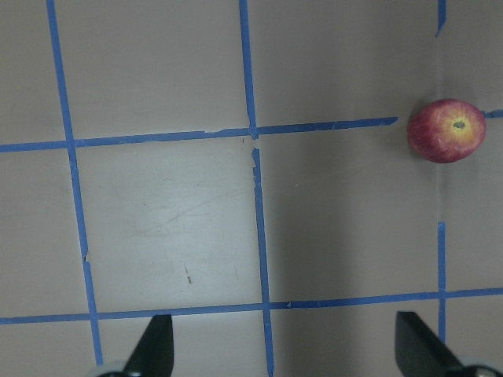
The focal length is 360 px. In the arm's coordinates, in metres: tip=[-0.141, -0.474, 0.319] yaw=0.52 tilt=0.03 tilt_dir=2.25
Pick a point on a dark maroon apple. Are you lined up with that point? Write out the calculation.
Dark maroon apple: pixel (446, 131)
Going straight down, the gripper lands at: (266, 212)
Offset right in the picture ≈ 0.202 m
Offset up in the picture ≈ 0.097 m
Picture right, in the arm's axes = (cos(yaw), sin(yaw)) = (cos(0.52), sin(0.52)) = (0.868, 0.497)
Picture up, in the arm's axes = (-sin(yaw), cos(yaw)) = (-0.497, 0.868)
Move = offset right × picture right + offset up × picture up = 0.202 × (0.868, 0.497) + 0.097 × (-0.497, 0.868) = (0.127, 0.185) m
Goal = tip + move = (-0.141, -0.474) + (0.127, 0.185) = (-0.014, -0.289) m
Length of the move = √(0.127² + 0.185²) = 0.224 m
Lined up (within 0.02 m)? 0.224 ≥ 0.02, so no
